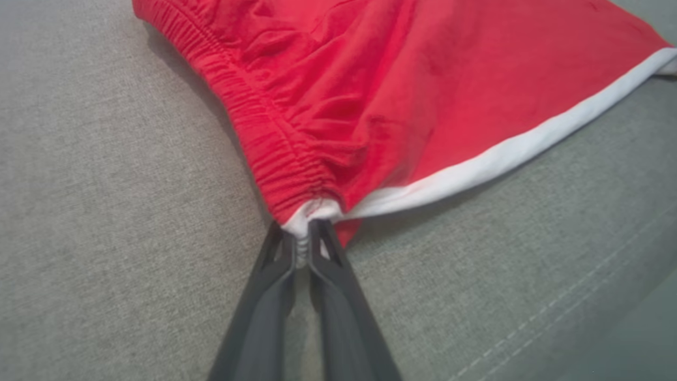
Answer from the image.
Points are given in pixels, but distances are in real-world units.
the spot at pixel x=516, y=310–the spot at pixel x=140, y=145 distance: 172 millimeters.
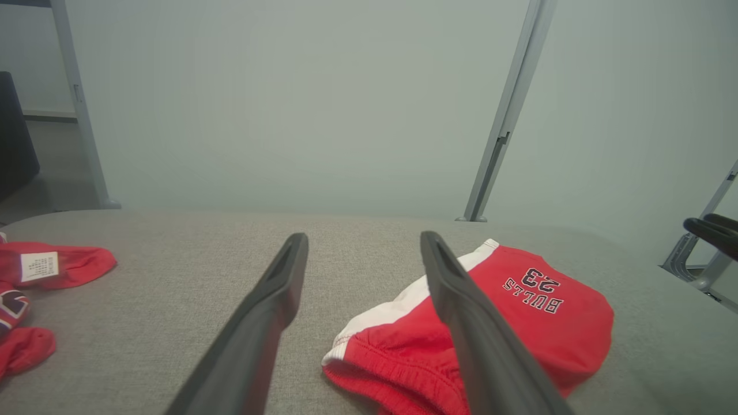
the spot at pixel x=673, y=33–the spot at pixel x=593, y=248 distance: 722 millimeters.
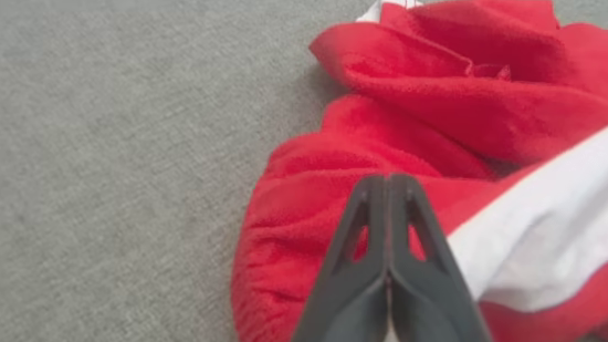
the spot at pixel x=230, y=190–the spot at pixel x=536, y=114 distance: 98 millimeters.
